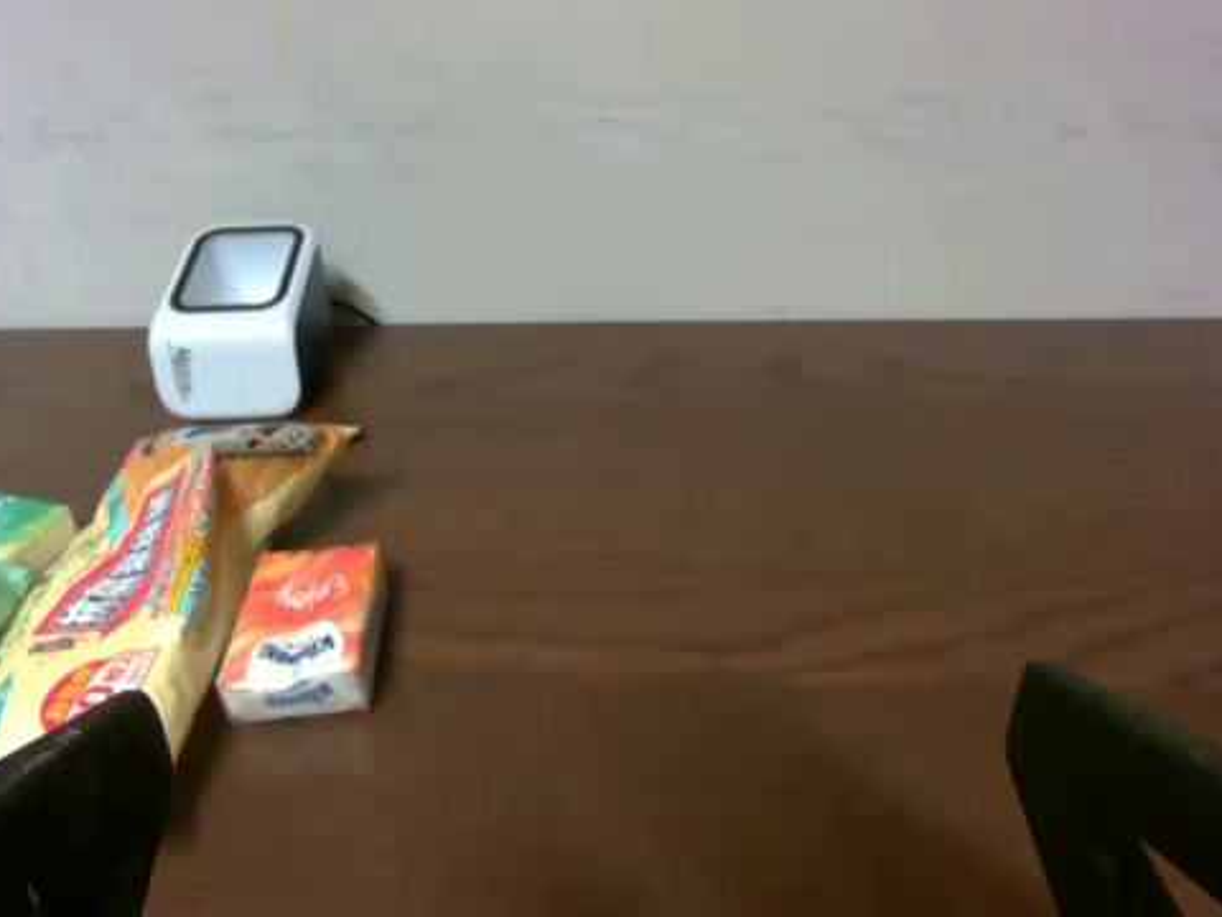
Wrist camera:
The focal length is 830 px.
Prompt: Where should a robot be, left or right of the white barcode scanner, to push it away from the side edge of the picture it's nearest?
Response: Left

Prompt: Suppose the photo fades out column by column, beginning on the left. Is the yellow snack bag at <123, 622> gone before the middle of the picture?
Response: Yes

